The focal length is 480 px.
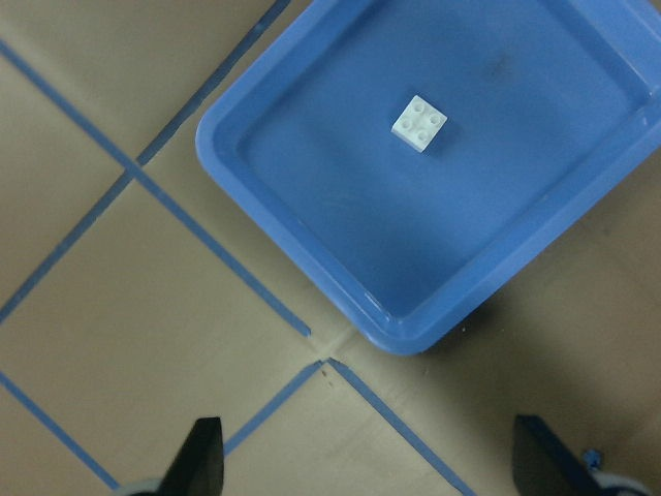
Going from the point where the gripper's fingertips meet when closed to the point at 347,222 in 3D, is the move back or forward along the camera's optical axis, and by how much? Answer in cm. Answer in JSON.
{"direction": "forward", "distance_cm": 26.4}

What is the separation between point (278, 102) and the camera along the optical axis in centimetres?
41.8

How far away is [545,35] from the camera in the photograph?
1.289 feet

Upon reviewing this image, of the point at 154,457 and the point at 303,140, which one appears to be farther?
the point at 154,457

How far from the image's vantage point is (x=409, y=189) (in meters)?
0.42

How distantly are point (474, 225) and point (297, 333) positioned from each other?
0.19 m

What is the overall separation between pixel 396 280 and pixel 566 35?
246mm

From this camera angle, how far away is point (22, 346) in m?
0.47

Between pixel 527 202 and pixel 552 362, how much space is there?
0.476 feet

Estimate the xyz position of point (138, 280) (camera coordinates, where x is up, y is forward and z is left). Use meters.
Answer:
(-0.029, 0.452, 0.183)

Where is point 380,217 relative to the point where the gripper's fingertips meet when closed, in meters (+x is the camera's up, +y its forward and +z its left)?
(0.086, 0.262, -0.029)

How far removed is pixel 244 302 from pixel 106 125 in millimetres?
204

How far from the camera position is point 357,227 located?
1.391 ft

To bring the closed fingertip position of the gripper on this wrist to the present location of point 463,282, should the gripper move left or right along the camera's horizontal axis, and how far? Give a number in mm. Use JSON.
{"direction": "right", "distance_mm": 97}

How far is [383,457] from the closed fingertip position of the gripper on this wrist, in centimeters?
32.5

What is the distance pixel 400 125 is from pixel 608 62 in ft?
0.58

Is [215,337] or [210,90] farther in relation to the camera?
[215,337]

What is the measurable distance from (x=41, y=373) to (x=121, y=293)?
120 mm

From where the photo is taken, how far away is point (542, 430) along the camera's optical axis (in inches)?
5.21

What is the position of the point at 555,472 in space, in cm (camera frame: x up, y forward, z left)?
(-5.5, 11.7, -5.4)

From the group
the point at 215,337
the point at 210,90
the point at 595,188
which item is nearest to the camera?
the point at 595,188

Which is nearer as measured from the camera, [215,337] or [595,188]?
[595,188]

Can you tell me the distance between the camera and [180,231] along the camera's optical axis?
1.453ft

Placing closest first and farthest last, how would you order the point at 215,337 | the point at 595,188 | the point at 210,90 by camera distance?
the point at 595,188 → the point at 210,90 → the point at 215,337

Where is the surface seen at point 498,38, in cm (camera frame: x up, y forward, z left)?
(17.5, 39.6, -13.7)

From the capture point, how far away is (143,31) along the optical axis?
0.42 meters

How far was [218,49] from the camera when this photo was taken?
0.42 metres
